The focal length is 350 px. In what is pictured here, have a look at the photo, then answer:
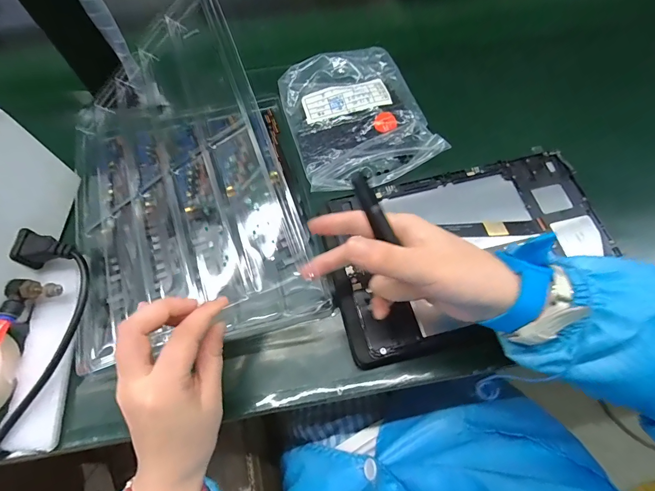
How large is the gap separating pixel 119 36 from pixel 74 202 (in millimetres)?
170

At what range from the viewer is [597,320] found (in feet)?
0.688

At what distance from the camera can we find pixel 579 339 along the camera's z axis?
0.706 ft

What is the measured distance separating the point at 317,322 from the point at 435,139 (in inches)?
8.67

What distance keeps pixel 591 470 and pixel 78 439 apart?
468 mm

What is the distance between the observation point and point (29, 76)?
21.21 inches

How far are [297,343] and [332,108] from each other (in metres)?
0.257

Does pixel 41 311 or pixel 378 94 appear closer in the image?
pixel 41 311

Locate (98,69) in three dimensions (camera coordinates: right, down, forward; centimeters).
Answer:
(-23.4, -18.0, 36.1)

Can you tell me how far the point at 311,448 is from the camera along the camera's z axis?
43.7 centimetres

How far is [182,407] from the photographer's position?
214 mm

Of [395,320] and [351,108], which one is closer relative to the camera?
[395,320]

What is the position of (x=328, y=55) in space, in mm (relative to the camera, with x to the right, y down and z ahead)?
(1, -220, 410)

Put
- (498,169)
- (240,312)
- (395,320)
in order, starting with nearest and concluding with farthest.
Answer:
(395,320) → (240,312) → (498,169)

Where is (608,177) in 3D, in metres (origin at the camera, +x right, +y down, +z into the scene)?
(0.660, -0.160, 0.834)

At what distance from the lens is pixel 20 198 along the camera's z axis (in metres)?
0.308

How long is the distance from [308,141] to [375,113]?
8.3 centimetres

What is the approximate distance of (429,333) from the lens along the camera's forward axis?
0.946 ft

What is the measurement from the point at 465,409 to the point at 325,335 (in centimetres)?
22.7

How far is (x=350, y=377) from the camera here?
296 millimetres

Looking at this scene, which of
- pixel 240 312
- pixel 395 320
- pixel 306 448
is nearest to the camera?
pixel 395 320

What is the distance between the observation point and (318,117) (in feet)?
1.295

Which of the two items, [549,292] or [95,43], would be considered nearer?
[549,292]
